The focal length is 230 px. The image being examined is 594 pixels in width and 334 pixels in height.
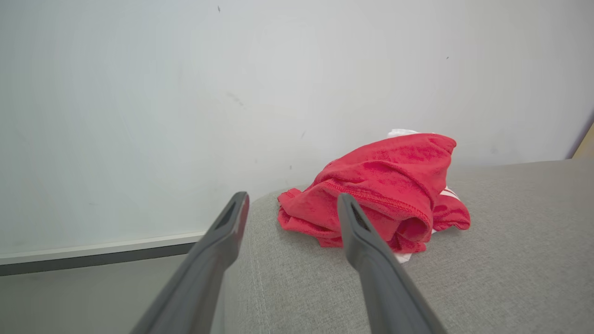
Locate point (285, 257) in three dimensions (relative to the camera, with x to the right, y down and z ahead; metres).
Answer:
(-0.012, 0.077, 0.242)

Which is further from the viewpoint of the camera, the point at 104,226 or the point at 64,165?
the point at 104,226

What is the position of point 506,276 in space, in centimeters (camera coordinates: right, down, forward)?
(18.7, 8.1, 19.4)

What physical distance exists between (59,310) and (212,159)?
48.8 centimetres

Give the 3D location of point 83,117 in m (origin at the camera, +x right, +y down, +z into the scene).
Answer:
(-0.414, -0.134, 0.426)

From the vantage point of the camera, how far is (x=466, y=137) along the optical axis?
702 millimetres

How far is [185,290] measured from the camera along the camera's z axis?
0.06 meters

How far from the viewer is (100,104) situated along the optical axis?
0.42m

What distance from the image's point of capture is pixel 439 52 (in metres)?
0.54

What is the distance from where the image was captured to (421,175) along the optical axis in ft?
0.58

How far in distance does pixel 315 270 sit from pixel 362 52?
489 mm

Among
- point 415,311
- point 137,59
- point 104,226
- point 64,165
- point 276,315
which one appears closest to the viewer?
point 415,311

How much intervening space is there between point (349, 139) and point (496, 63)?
0.46m

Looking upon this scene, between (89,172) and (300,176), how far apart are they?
48.2cm

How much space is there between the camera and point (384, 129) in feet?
2.02

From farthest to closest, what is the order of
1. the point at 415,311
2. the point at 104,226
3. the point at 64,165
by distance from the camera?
1. the point at 104,226
2. the point at 64,165
3. the point at 415,311

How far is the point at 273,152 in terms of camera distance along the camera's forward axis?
57.0cm

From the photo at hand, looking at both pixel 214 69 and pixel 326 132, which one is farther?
pixel 326 132

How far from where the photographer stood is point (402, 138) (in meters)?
0.22

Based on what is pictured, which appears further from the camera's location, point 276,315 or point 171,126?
point 171,126

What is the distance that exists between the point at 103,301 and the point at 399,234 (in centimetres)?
66.9

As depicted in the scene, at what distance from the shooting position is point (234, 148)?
0.54 m

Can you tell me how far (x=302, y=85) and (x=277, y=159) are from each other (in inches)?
7.37
